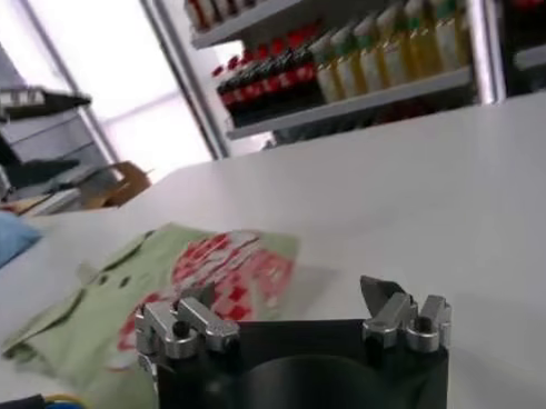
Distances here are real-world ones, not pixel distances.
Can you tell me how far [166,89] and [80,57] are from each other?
0.793m

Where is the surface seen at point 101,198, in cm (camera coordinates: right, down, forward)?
(-131.5, -4.6, 285.2)

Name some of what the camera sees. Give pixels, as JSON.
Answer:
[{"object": "shirt", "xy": [142, 299]}]

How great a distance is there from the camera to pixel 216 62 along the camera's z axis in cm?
211.3

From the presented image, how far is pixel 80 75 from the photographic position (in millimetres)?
2812

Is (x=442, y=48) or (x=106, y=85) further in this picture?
(x=106, y=85)

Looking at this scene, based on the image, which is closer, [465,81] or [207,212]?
[207,212]

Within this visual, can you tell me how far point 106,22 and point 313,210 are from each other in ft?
8.376

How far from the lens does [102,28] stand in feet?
8.068

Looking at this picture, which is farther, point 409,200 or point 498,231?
point 409,200

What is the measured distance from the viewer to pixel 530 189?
33.2cm

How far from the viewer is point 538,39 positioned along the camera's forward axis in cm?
87.0

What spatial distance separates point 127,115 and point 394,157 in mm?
2687

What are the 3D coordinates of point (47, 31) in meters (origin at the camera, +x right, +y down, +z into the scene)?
(-1.658, -1.269, 2.737)

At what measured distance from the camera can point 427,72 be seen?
1.020 metres

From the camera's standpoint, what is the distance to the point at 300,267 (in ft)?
1.225

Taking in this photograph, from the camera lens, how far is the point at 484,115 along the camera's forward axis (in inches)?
19.69

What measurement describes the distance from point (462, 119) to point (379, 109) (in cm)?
85.1
